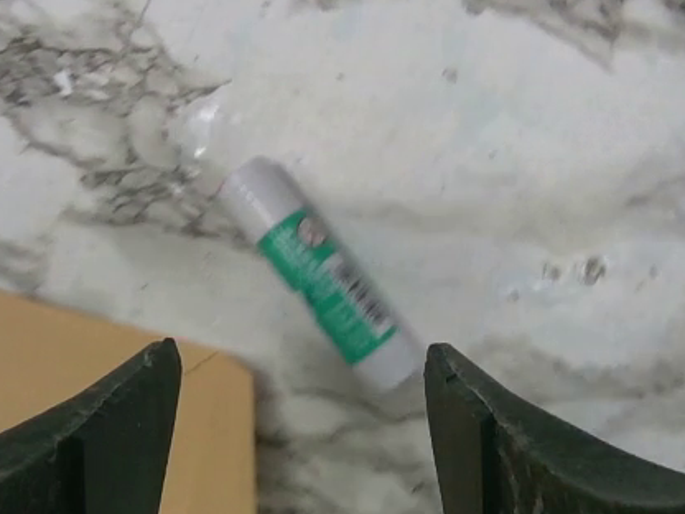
To grasp the glue stick, the gripper must open about 1.9 centimetres.
In camera coordinates, the glue stick has a depth of 19.9 centimetres.
The longest visible dimension of the glue stick is 8.4 centimetres.
